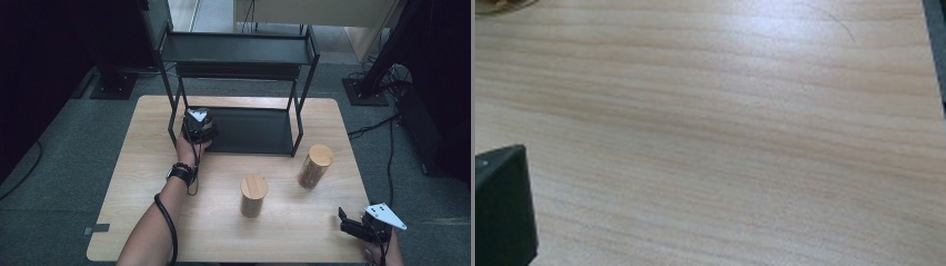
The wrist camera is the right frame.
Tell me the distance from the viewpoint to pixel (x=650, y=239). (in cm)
Looks like 12 centimetres.
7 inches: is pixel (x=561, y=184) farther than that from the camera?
no
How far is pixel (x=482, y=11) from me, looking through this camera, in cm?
Estimated at 16 centimetres.
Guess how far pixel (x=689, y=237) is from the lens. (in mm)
Around 119 millimetres.
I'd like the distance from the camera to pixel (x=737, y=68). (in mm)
It's roughly 159 millimetres from the lens.
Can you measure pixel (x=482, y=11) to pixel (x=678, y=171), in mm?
Looks like 93 millimetres.
